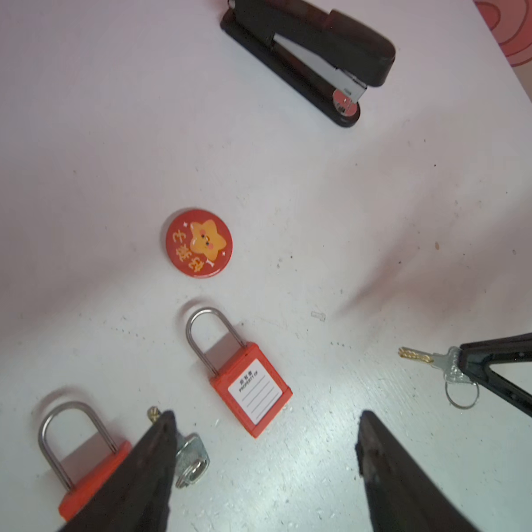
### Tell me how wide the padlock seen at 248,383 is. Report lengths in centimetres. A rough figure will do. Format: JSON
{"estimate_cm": 4}

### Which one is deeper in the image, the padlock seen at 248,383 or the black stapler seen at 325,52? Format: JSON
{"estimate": "black stapler"}

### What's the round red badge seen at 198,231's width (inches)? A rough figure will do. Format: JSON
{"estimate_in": 2}

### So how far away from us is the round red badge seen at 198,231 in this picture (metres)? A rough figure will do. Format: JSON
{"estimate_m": 0.22}

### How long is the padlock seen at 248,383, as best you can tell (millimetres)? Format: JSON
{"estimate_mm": 88}

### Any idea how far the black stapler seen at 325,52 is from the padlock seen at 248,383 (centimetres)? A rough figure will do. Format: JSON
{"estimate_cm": 26}

